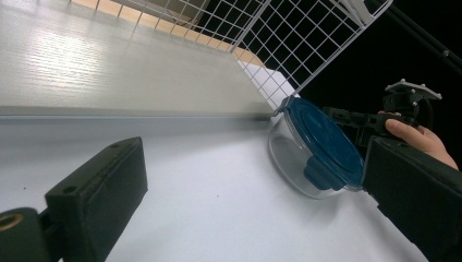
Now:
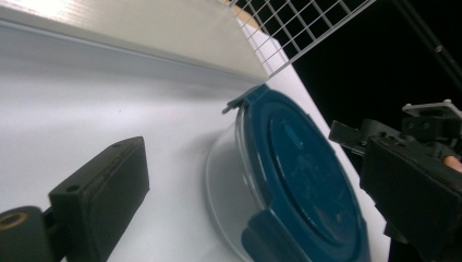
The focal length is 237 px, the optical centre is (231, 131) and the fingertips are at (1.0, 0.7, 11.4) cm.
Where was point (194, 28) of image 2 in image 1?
[200, 82]
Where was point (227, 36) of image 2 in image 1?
[230, 82]
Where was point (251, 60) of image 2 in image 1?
[255, 99]
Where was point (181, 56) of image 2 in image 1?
[190, 111]
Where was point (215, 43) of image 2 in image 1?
[220, 91]
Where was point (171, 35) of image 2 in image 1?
[180, 94]
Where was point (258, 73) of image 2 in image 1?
[264, 110]
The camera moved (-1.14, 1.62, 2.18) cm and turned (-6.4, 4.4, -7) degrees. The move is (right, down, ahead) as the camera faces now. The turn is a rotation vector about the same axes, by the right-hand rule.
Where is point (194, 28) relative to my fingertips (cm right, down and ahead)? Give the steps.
In image 1: (200, 82)
Lens distortion: small
Without the rotation = (200, 82) rotated by (6.4, -4.4, 7) degrees = (188, 48)
Disparity in y = 48 − 28 = 20 px
Pixels from centre = 48 − 131 = -83 px
Depth = (focal length × move down − pixels from centre × move ahead) / disparity = (237 × 1.62 − (-83) × 2.18) / 20 = (383.94 − (-180.94)) / 20 = 564.88 / 20 = 28.2 cm
Right of the camera = (x − centre x) × depth / focal length = (194 − 231) × 28.2 / 237 = -4.4 cm
Down from the camera = (y − centre y) × depth / focal length = (28 − 131) × 28.2 / 237 = -12.3 cm
Offset = (right, down, depth) − fingertips = (-4.4, -12.3, 28.2) − (1.0, 0.7, 11.4) = (-5.4, -13.0, 16.8) cm
Would the fingertips close on that exact spot? no
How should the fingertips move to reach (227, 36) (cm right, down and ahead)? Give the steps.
In image 1: (230, 82)
Lens distortion: small
Without the rotation = (230, 82) rotated by (6.4, -4.4, 7) degrees = (219, 53)
Disparity in y = 53 − 36 = 17 px
Pixels from centre = 53 − 131 = -78 px
Depth = (focal length × move down − pixels from centre × move ahead) / disparity = (237 × 1.62 − (-78) × 2.18) / 17 = (383.94 − (-170.04)) / 17 = 553.98 / 17 = 32.6 cm
Right of the camera = (x − centre x) × depth / focal length = (227 − 231) × 32.6 / 237 = -0.6 cm
Down from the camera = (y − centre y) × depth / focal length = (36 − 131) × 32.6 / 237 = -13.1 cm
Offset = (right, down, depth) − fingertips = (-0.6, -13.1, 32.6) − (1.0, 0.7, 11.4) = (-1.6, -13.8, 21.2) cm
Would the fingertips close on that exact spot? no
